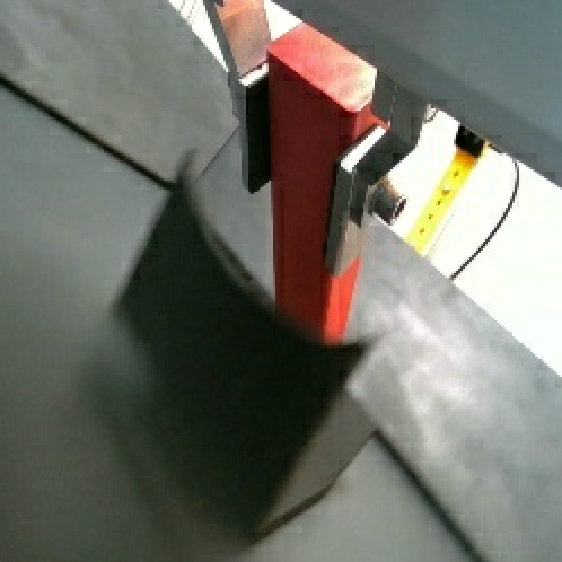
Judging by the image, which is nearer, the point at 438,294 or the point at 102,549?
the point at 102,549

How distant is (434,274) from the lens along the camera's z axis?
1.465 feet

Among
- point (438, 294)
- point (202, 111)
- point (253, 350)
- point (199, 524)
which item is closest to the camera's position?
point (199, 524)

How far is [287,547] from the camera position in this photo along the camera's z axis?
0.475 ft

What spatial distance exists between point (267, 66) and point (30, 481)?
0.125m

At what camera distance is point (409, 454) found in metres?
0.320

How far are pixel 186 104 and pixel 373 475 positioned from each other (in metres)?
0.443

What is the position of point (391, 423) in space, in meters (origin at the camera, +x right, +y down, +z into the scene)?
(0.105, 0.101, 0.335)

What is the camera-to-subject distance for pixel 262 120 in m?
0.138

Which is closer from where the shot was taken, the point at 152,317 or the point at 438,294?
the point at 152,317

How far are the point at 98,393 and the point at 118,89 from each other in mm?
370

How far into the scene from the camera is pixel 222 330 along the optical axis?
15.3 centimetres

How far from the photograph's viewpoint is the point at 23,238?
174 mm

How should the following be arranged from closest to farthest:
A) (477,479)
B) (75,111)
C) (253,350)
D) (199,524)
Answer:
(199,524)
(253,350)
(477,479)
(75,111)

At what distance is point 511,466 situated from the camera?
318 millimetres

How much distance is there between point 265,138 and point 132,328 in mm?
103

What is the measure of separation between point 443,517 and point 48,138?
41.8 centimetres

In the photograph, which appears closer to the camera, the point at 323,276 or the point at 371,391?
the point at 323,276

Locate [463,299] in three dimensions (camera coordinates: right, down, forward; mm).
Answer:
(221, 16, 427)

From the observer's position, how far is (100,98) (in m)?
0.395

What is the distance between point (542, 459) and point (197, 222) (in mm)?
350

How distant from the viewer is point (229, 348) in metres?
0.150

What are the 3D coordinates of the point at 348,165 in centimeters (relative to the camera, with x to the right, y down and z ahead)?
(2.0, -2.6, 10.7)
